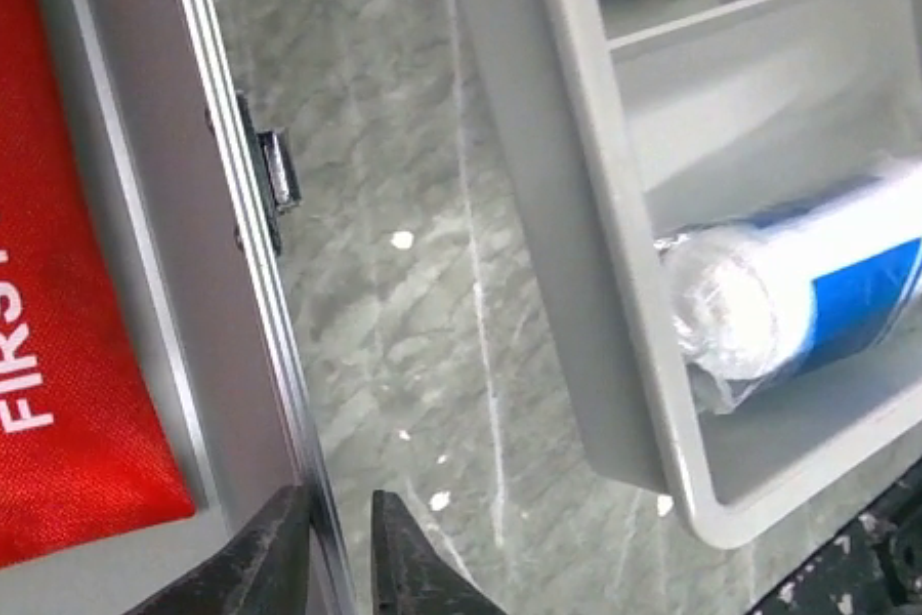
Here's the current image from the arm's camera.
[request] What distance along the pointing axis separates the jaws from the grey divided tray at (714, 66)?
[reply] 0.090 m.
[request] How big is the sideways gap from the hand to the grey divided tray at (714, 66), and which way?
[reply] 0.073 m to the right.
